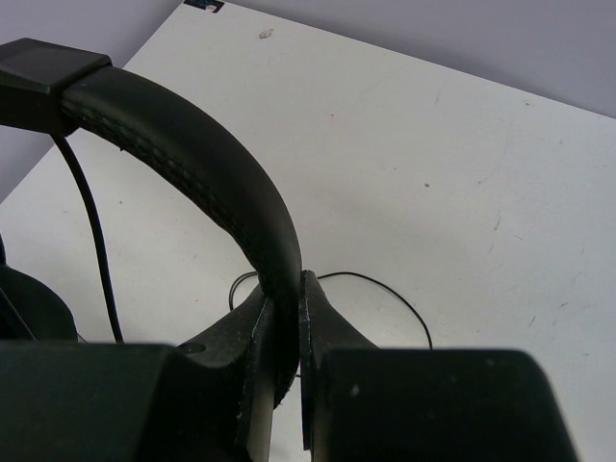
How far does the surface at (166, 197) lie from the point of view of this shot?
approx. 66.5 cm

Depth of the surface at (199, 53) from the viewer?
approx. 78.9 cm

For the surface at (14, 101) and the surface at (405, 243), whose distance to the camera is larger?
the surface at (405, 243)

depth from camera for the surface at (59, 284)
approx. 64.4 cm

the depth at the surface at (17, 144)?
approx. 75.8 cm

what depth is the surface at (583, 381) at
approx. 42.5 cm

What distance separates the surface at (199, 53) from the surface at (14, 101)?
approx. 80.9 cm

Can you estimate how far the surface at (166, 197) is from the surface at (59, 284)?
approx. 23.5 cm

